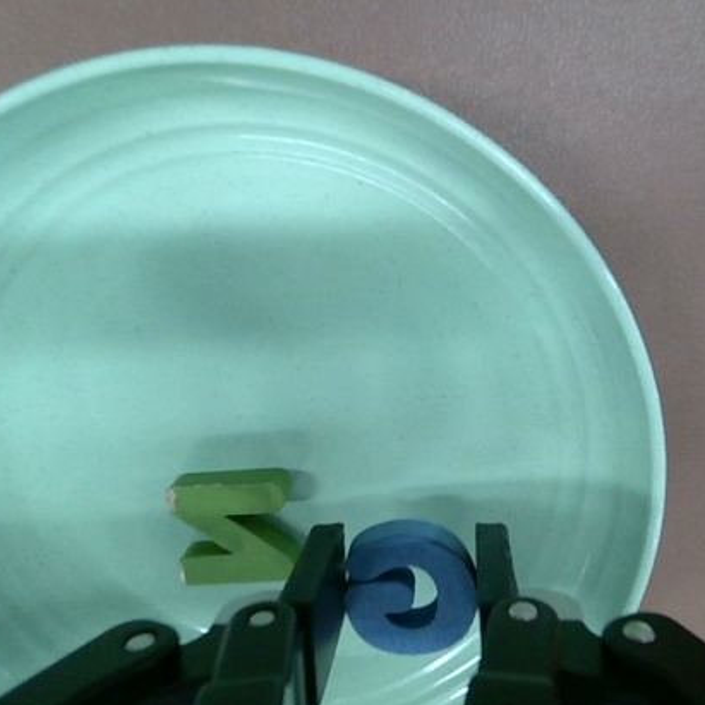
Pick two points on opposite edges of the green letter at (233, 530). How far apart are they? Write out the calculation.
Real size ~ 3.0 cm
Edge pixels: (230, 470), (237, 582)
Size in pixels = sqrt((237 - 230)**2 + (582 - 470)**2) = 112 px
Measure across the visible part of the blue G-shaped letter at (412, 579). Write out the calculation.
Real size ~ 3.0 cm
Edge pixels: (412, 520), (412, 654)
Size in pixels = 654 - 520 = 134 px
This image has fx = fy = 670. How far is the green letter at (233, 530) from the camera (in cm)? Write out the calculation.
Depth = focal length * real size / size in pixels = 670 * 3.0 / 112 = 17.9 cm
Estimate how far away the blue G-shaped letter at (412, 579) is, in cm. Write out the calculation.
Depth = focal length * real size / size in pixels = 670 * 3.0 / 134 = 15.0 cm
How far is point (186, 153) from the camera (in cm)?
15.3
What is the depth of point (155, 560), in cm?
17.9
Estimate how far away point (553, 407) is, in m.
0.167
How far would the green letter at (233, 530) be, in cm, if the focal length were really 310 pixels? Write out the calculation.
Depth = focal length * real size / size in pixels = 310 * 3.0 / 112 = 8.3 cm
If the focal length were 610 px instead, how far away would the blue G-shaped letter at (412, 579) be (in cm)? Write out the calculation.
Depth = focal length * real size / size in pixels = 610 * 3.0 / 134 = 13.7 cm
